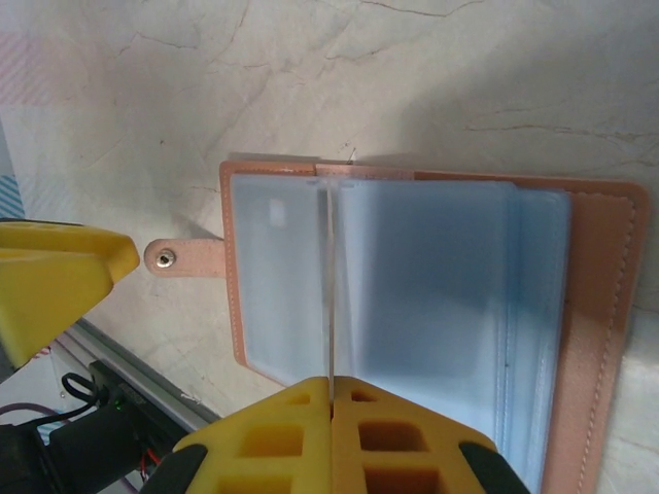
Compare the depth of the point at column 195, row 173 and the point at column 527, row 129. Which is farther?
point at column 195, row 173
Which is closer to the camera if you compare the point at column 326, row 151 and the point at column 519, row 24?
point at column 519, row 24
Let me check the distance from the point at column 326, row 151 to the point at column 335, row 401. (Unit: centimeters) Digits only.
9.9
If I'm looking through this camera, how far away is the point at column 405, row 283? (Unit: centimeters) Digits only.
13.2
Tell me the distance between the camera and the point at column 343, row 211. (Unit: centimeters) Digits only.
14.4
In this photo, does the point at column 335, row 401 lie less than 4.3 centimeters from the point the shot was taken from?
Nope
